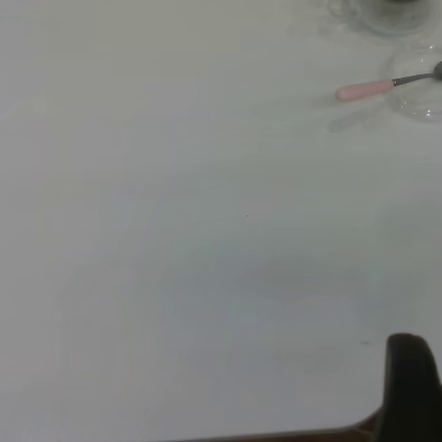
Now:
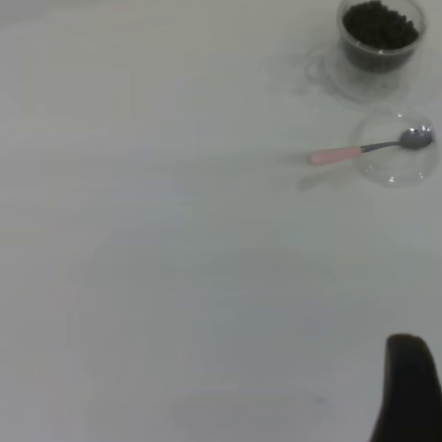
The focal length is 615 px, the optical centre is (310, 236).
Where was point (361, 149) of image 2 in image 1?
[393, 82]
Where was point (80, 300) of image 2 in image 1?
[109, 255]
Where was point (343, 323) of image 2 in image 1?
[385, 264]
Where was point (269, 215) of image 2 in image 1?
[299, 159]
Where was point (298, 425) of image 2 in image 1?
[343, 369]
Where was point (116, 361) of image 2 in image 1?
[150, 314]
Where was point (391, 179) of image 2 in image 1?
[427, 113]
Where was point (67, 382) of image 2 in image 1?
[102, 336]
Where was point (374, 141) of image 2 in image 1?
[405, 75]
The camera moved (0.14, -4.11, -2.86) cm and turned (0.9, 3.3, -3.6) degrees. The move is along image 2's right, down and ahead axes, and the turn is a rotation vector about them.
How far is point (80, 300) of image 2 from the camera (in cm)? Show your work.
Same point in image 1: (109, 255)
Lens distortion: small
Corrected for the turn = (109, 255) rotated by (-0.9, -3.3, 3.6) degrees = (68, 251)
Shift in y = 251 - 300 = -49 px
Pixels from centre = 251 - 236 = 15 px
Depth = (focal length × move down - pixels from centre × move ahead) / shift = (615 × (-4.11) - 15 × (-2.86)) / (-49) = (-2527.65 - (-42.9)) / (-49) = -2484.75 / (-49) = 50.7 cm
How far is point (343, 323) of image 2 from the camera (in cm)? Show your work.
Same point in image 1: (385, 264)
Lens distortion: small
Corrected for the turn = (385, 264) rotated by (-0.9, -3.3, 3.6) degrees = (347, 277)
Shift in y = 277 - 323 = -46 px
Pixels from centre = 277 - 236 = 41 px
Depth = (focal length × move down - pixels from centre × move ahead) / shift = (615 × (-4.11) - 41 × (-2.86)) / (-46) = (-2527.65 - (-117.26)) / (-46) = -2410.39 / (-46) = 52.4 cm
